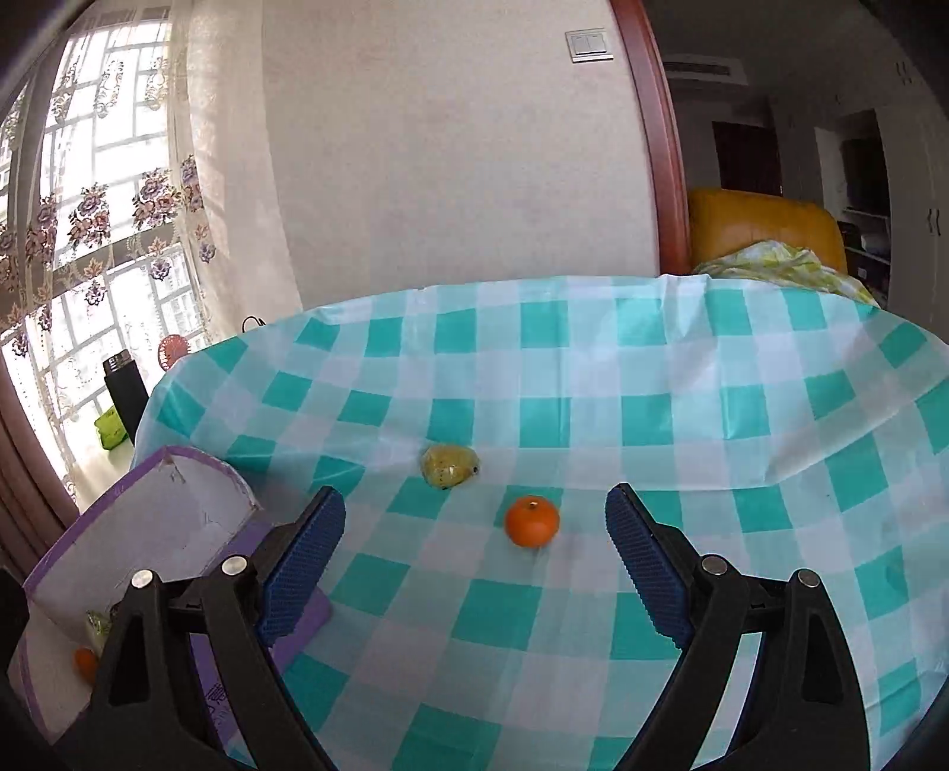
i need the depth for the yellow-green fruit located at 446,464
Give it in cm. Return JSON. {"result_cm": 36.9}
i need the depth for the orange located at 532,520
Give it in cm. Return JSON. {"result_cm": 27.3}
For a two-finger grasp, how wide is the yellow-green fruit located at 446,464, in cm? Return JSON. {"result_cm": 6.0}
